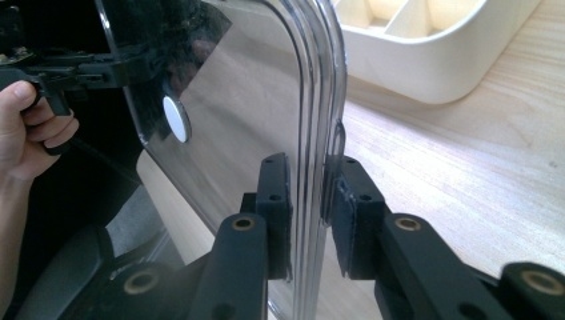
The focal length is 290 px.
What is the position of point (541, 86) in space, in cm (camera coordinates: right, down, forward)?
(15.6, -4.4, 17.3)

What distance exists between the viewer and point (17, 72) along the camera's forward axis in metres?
0.264

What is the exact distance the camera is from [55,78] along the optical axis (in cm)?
27.6

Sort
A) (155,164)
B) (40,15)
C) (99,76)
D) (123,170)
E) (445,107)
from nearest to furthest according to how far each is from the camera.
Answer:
(445,107) < (99,76) < (155,164) < (40,15) < (123,170)

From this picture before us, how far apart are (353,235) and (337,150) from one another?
30 millimetres

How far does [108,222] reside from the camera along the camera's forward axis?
1392 millimetres

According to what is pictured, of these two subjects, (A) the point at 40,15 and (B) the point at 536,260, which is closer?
(B) the point at 536,260

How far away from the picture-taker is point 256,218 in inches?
2.81

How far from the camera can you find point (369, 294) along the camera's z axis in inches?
7.23

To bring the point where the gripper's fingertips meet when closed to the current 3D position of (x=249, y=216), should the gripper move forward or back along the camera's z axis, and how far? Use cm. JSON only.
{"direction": "back", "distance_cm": 4.0}

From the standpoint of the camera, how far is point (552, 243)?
0.146m

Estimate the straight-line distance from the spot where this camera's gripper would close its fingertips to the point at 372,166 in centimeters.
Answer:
11.7

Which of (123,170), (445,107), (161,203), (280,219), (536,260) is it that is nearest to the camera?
(280,219)

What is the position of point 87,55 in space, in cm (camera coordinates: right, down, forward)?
(-21.3, -11.3, 31.4)

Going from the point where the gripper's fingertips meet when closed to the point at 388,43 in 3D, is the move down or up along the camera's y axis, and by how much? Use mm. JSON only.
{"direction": "up", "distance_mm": 70}

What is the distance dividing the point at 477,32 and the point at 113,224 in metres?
1.847

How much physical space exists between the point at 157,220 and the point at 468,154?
4.778 ft

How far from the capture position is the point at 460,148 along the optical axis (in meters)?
0.185

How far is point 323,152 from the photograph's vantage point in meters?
0.095

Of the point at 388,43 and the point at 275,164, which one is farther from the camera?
the point at 388,43

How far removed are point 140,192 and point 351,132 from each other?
1.599m

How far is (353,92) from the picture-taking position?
247 mm

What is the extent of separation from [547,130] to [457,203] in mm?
63

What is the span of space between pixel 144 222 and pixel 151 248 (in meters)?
0.174

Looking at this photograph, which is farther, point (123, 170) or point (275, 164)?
point (123, 170)

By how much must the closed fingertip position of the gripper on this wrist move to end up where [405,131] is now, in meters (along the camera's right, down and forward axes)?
(0.081, -0.026, 0.097)

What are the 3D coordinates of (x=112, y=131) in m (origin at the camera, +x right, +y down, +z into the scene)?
(-0.683, -0.111, 1.161)
